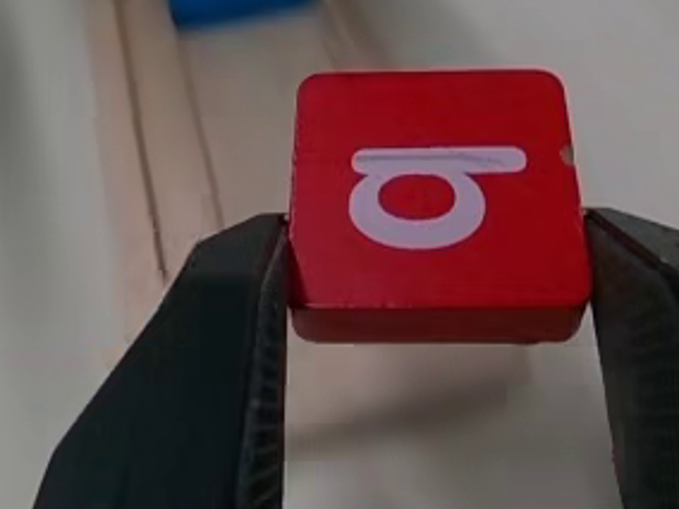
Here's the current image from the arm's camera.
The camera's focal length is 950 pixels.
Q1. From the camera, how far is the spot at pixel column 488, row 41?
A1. About 8.0 in.

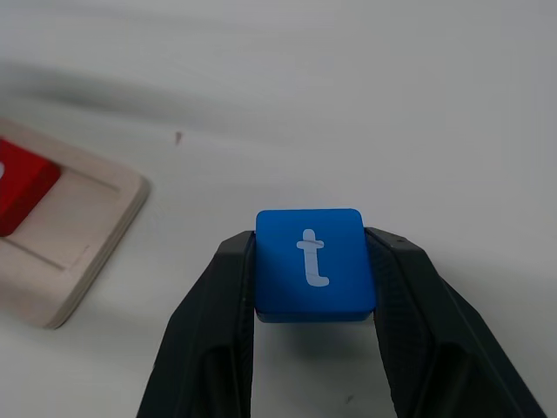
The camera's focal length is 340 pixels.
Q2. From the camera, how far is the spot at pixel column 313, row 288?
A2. About 3.4 in.

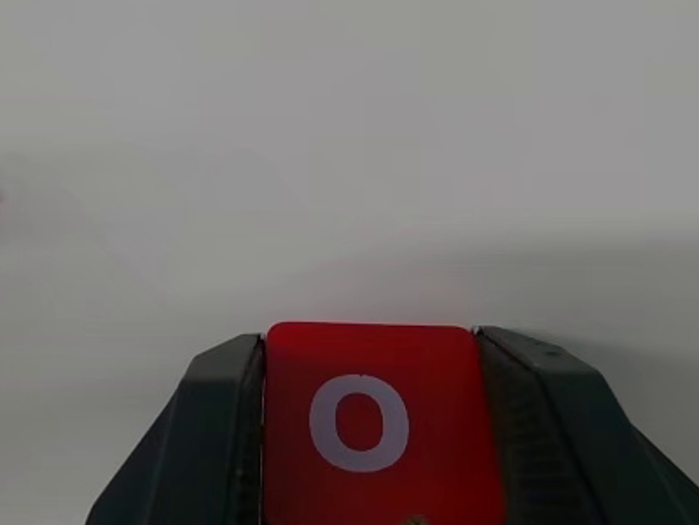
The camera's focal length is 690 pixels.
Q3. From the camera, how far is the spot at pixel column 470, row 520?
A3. About 3.5 in.

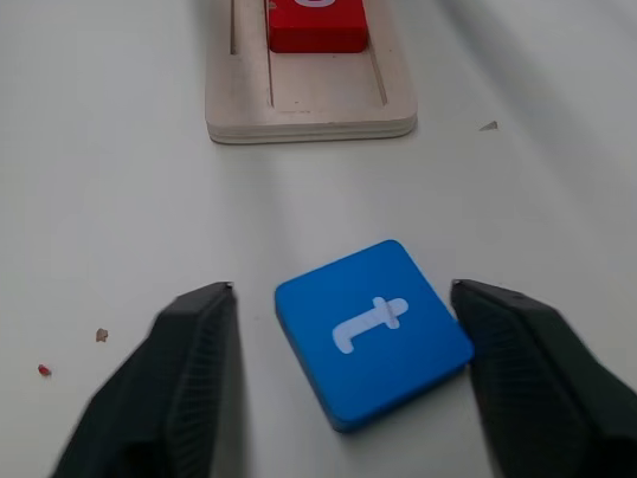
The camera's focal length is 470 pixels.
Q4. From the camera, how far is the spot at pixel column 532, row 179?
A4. About 5.1 in.

